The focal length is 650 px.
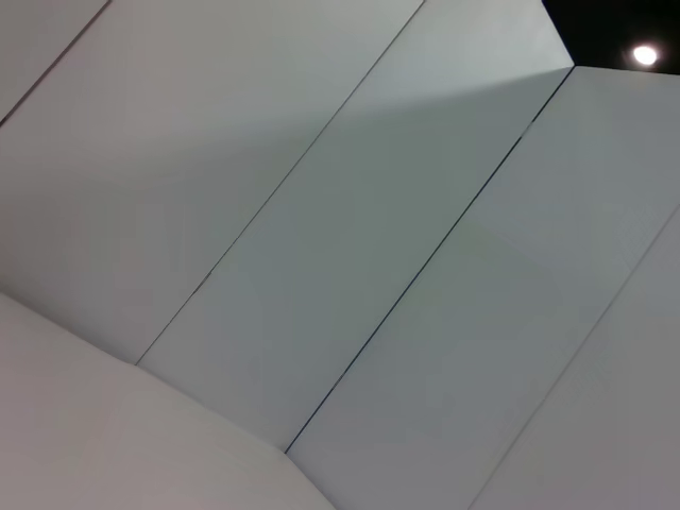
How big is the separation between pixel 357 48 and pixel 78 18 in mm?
444

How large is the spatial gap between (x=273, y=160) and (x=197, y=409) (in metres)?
0.426

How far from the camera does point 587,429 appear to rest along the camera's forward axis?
0.942 m

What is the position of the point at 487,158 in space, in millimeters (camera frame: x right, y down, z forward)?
(310, -203, 1309)

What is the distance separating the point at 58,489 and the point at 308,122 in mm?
736

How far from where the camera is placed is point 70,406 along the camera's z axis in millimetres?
665

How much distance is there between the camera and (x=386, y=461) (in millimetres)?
1101

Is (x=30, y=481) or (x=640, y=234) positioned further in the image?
(x=640, y=234)

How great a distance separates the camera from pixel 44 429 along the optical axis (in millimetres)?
566

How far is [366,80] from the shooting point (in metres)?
1.117

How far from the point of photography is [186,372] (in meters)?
1.087

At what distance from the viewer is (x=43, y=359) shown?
2.443ft

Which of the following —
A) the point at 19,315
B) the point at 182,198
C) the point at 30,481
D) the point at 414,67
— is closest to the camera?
the point at 30,481

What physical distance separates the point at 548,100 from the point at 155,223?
0.851 m

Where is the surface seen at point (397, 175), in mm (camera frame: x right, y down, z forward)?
(121, -156, 1206)

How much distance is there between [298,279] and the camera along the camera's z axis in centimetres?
115.2

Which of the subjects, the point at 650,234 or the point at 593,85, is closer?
the point at 650,234

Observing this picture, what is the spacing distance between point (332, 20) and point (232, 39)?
178 millimetres

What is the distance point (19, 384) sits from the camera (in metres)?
0.625

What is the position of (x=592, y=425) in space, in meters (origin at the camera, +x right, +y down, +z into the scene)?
(0.374, 0.240, 0.942)

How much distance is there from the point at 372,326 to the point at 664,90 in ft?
2.281

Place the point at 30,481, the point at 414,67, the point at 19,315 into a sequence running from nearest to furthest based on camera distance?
the point at 30,481 → the point at 19,315 → the point at 414,67

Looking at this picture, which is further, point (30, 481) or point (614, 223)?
point (614, 223)
